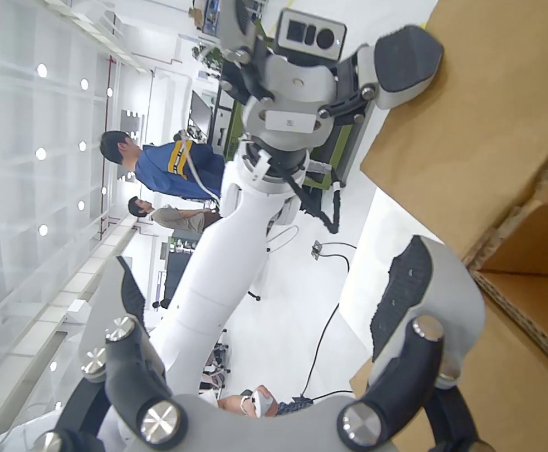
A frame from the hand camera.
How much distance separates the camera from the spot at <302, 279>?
2.12 metres.
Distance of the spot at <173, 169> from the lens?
1.48 metres.
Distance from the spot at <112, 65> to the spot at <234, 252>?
7.58 metres.
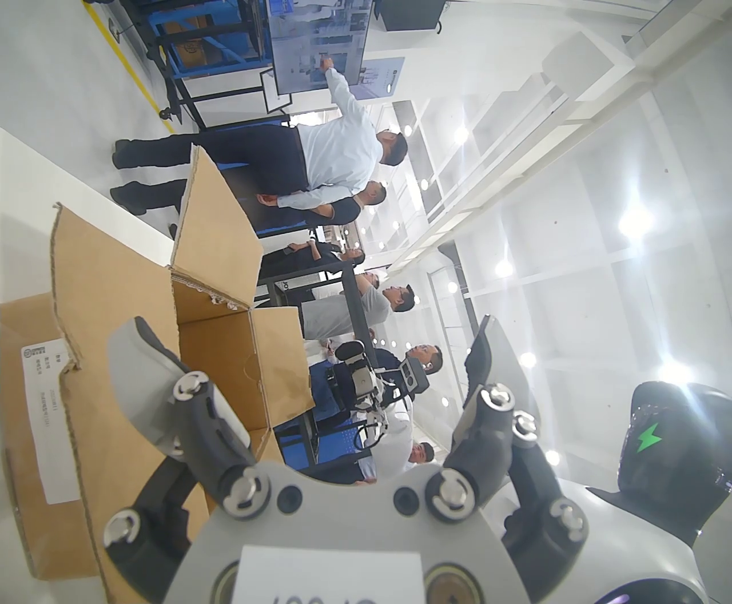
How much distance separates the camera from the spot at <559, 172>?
4.05 metres.
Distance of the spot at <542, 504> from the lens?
0.07 metres.
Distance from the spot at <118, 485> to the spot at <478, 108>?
5.64 metres.
